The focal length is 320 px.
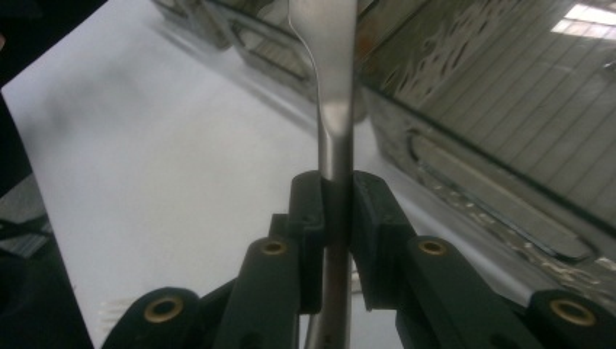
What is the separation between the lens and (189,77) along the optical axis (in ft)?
1.08

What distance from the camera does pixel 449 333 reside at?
1.97 inches

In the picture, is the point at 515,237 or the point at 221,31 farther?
the point at 221,31

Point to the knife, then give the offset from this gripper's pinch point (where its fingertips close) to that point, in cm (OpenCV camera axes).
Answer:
(334, 87), offset (-0.1, -3.5, -1.7)

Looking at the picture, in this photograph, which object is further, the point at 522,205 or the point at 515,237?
the point at 515,237

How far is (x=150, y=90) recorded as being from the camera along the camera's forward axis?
34.3cm

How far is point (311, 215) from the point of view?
7.7cm

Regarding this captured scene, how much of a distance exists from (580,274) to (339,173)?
0.387 ft

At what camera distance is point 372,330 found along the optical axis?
6.82 inches

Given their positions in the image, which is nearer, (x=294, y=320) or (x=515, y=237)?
(x=294, y=320)

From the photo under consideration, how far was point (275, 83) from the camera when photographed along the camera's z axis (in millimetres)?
283

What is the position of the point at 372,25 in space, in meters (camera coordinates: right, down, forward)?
(0.037, -0.086, 0.179)

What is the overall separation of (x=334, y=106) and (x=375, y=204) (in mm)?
33

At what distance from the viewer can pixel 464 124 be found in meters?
0.20

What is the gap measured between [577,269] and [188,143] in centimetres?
28.0

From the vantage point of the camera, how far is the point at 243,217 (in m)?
0.23

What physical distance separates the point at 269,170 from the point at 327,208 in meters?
0.15

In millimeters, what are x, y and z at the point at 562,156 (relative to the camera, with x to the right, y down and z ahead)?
(145, -11, 177)
